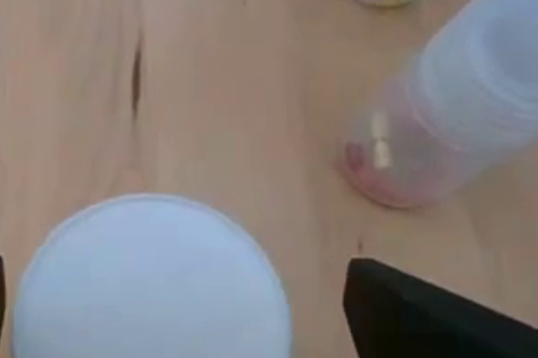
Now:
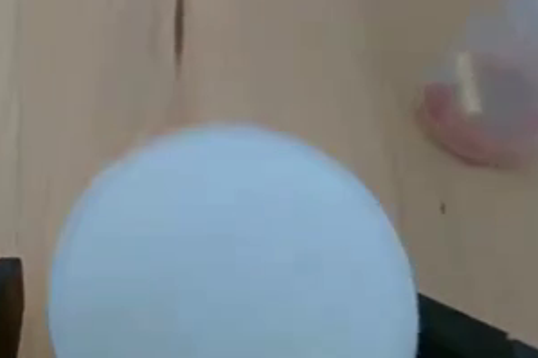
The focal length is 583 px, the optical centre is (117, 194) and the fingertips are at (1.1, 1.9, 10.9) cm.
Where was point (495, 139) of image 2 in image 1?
[404, 190]
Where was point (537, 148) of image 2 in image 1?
[439, 198]
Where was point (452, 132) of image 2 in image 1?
[368, 182]
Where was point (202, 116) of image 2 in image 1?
[155, 164]
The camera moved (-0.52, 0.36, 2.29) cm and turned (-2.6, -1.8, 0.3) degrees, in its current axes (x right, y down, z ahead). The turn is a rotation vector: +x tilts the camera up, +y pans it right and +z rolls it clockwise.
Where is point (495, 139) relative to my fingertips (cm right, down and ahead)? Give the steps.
Match in image 1: (404, 190)
Lens distortion: small
With the camera's turn undone = (404, 190) rotated by (2.6, 1.8, -0.3) degrees = (427, 162)
Shift in x = 427 - 495 = -68 px
Pixels from centre = 427 - 117 = 310 px
Depth = (focal length · move right - pixels from centre · move ahead) / shift = (583 · (-0.52) - 310 · 2.29) / (-68) = (-303.16 - 709.9) / (-68) = -1013.06 / (-68) = 14.9 cm
Right of the camera = (x - centre x) · depth / focal length = (495 - 117) · 14.9 / 583 = 9.7 cm
Down from the camera = (y - centre y) · depth / focal length = (139 - 194) · 14.9 / 583 = -1.4 cm
Offset = (right, down, depth) - fingertips = (9.7, -1.4, 14.9) - (1.1, 1.9, 10.9) = (8.6, -3.3, 4.0) cm
Would the fingertips close on that exact spot? no
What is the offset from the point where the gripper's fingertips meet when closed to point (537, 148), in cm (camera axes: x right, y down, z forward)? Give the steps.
Match in image 1: (439, 198)
Lens distortion: small
With the camera's turn undone = (439, 198) rotated by (2.6, 1.8, -0.3) degrees = (464, 170)
Shift in x = 464 - 537 = -73 px
Pixels from centre = 464 - 117 = 347 px
Depth = (focal length · move right - pixels from centre · move ahead) / shift = (583 · (-0.52) - 347 · 2.29) / (-73) = (-303.16 - 794.63) / (-73) = -1097.79 / (-73) = 15.0 cm
Right of the camera = (x - centre x) · depth / focal length = (537 - 117) · 15.0 / 583 = 10.8 cm
Down from the camera = (y - centre y) · depth / focal length = (148 - 194) · 15.0 / 583 = -1.2 cm
Offset = (right, down, depth) - fingertips = (10.8, -1.2, 15.0) - (1.1, 1.9, 10.9) = (9.7, -3.1, 4.1) cm
Would the fingertips close on that exact spot? no
